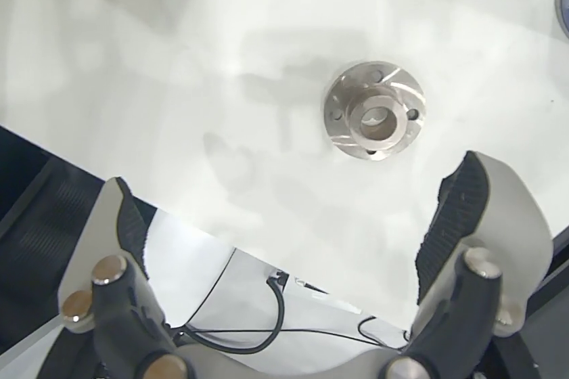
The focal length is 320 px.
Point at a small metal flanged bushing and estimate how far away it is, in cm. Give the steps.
Location: (375, 104)
Endpoints: (324, 110), (425, 110)
Apparent size = 425 - 324 = 101 px
Physical size ≈ 5.7 cm
Depth = focal length * physical size / apparent size = 320 * 5.7 / 101 = 18.1 cm
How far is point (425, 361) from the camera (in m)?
0.06
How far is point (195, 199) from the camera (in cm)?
22.7
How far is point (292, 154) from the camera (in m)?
0.20
